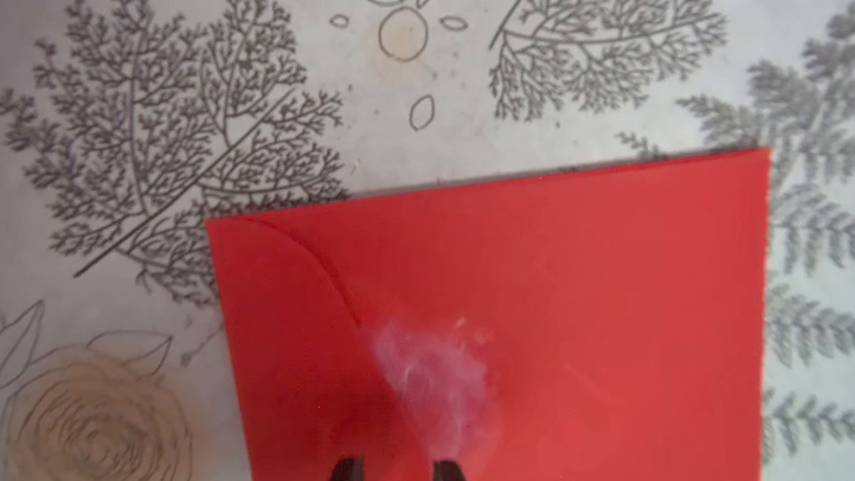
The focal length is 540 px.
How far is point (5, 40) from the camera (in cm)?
9.2
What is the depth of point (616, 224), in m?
0.104
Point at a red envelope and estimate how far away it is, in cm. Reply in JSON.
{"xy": [523, 328], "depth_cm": 10.6}
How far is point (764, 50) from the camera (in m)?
0.101
